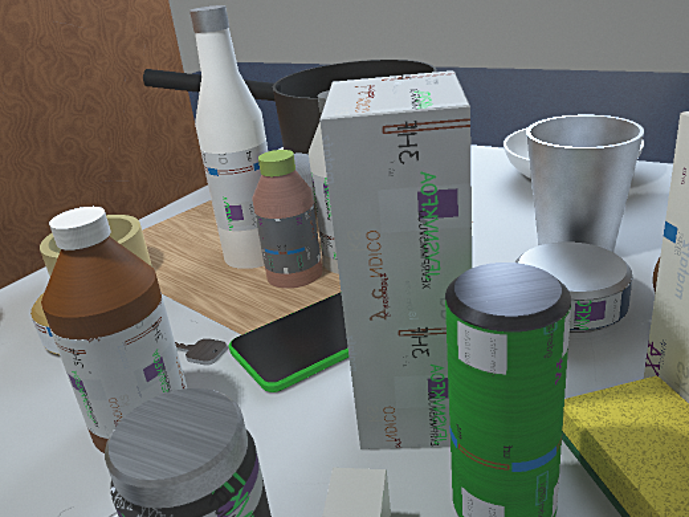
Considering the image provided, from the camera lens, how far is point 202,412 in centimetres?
27.2

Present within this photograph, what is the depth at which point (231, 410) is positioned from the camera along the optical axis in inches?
10.70

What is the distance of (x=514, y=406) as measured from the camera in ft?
0.892

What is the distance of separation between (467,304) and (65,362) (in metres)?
0.245

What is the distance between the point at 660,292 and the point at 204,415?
0.263 m

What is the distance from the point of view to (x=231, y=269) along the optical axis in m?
0.606

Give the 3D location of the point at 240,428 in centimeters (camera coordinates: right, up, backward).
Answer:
(-4.3, -7.0, -26.3)

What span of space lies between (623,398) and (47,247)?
1.608 feet

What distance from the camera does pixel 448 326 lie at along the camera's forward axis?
0.280m

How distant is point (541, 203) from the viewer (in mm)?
539

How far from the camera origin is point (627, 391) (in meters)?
0.367

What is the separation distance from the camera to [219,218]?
589 millimetres

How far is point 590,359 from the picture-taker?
1.426 ft

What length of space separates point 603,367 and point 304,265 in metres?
0.254

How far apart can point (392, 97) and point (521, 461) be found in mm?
180

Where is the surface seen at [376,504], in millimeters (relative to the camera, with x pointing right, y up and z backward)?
(16, -118, -307)

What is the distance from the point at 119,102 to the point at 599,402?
2.950 feet

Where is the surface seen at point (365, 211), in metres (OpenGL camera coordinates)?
(0.010, 0.023, -0.308)
